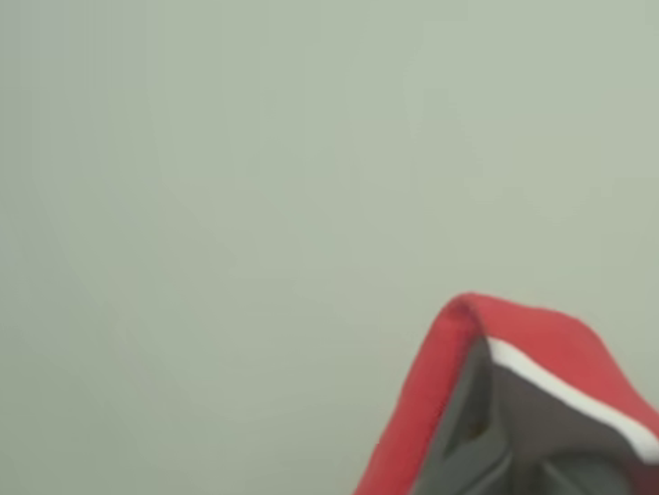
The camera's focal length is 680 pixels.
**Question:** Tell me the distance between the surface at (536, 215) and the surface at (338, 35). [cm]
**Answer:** Approximately 29.0 cm.

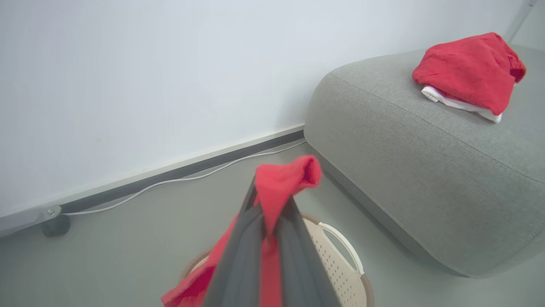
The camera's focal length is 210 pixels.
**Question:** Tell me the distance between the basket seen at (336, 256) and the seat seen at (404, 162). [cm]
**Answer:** Approximately 24.0 cm.

